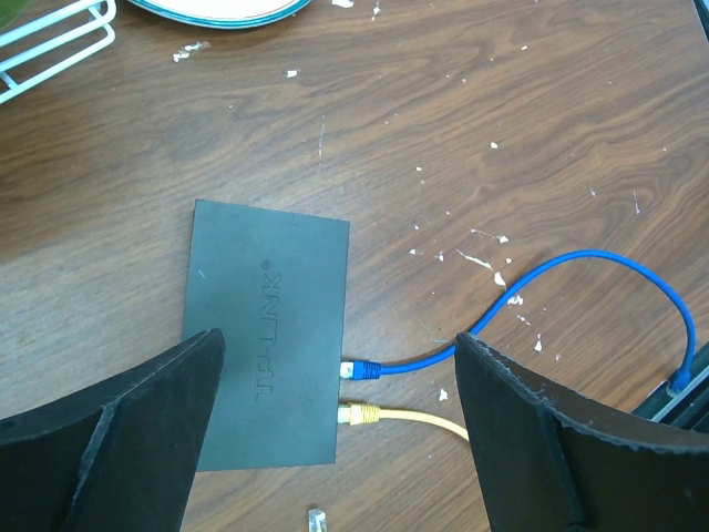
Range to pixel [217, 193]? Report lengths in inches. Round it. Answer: 11
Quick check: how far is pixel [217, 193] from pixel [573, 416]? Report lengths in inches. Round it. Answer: 10
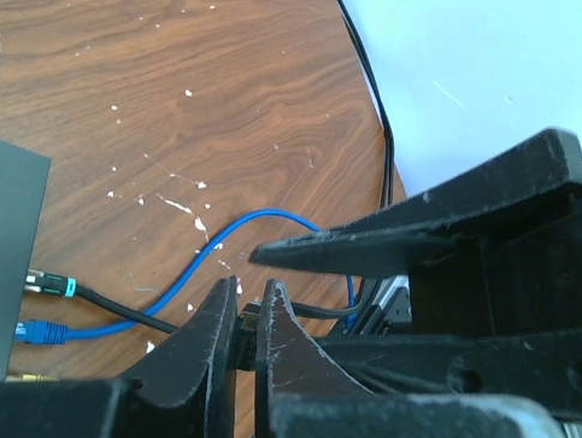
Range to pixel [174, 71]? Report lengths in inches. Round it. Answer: 16
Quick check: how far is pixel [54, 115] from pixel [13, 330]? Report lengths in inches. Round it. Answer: 6
